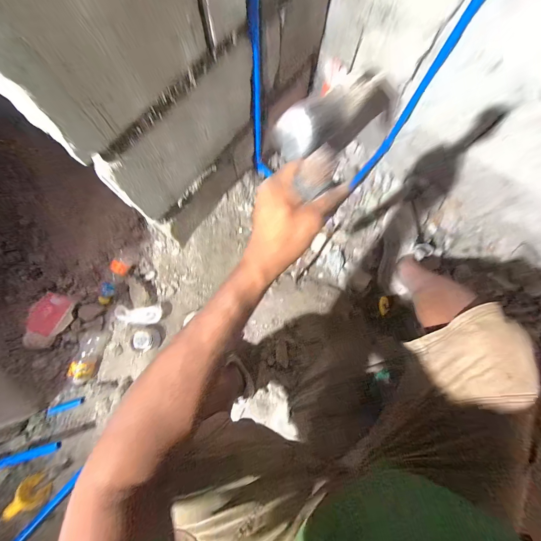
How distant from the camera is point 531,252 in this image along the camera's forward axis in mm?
886

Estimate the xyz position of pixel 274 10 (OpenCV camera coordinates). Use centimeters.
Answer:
(0.8, -50.9, 49.1)

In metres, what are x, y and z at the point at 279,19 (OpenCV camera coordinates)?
(0.018, -0.518, 0.518)

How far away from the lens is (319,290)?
2.583 feet

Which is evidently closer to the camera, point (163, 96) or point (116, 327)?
point (163, 96)

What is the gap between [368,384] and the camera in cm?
71.0

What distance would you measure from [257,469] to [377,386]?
1.492 ft

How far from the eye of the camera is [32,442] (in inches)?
27.78

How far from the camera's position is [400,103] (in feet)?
2.463

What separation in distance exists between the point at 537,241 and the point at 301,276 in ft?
2.665

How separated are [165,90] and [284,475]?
2.101 ft

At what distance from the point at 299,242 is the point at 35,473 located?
3.390 feet

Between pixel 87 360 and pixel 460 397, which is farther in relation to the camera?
pixel 87 360

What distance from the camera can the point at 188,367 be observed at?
22.5cm

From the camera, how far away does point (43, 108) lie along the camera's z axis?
28.5cm

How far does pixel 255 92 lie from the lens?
0.602 meters

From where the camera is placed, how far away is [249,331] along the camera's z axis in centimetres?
79.8

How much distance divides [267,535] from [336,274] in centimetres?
64.1

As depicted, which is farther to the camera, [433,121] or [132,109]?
[433,121]

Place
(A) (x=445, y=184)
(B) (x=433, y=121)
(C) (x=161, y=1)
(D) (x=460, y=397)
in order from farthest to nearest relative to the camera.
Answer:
1. (A) (x=445, y=184)
2. (B) (x=433, y=121)
3. (D) (x=460, y=397)
4. (C) (x=161, y=1)

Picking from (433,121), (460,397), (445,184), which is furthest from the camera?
(445,184)

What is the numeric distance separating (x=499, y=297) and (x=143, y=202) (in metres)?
1.131

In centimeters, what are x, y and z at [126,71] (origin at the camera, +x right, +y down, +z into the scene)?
(-19.5, -26.8, 33.9)
